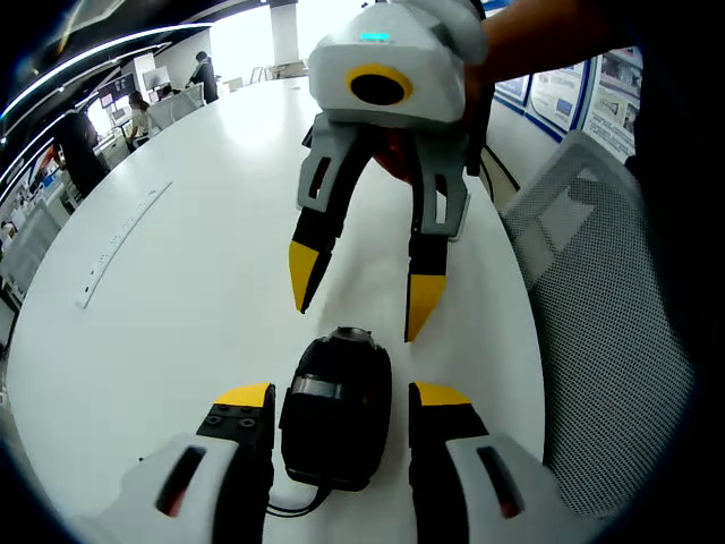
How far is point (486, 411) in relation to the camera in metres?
0.144

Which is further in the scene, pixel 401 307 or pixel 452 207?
pixel 401 307

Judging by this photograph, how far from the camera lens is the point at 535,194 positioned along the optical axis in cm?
23.3

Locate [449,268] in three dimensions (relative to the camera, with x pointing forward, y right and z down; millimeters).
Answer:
(226, 96, -10)

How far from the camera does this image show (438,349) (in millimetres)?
177

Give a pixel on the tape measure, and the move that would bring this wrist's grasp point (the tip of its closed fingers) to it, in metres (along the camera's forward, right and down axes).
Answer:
[335, 408], offset (-0.035, -0.010, -0.009)

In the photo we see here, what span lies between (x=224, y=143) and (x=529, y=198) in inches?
23.90

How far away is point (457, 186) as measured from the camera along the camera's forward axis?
116 millimetres

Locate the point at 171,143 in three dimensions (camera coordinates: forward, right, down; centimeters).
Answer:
(52.0, -59.5, -44.2)

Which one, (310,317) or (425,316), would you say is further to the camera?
(310,317)

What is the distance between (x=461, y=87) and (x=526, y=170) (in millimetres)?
2187

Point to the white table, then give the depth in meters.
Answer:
(169, 319), 0.184 meters

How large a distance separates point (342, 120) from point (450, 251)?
176mm

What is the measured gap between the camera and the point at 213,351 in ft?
0.556

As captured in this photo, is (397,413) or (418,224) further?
(397,413)

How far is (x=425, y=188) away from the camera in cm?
12.1

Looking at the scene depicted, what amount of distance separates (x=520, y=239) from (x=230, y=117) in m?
0.887

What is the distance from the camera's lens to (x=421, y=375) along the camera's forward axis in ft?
0.542

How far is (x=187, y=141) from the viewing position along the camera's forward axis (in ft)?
1.640
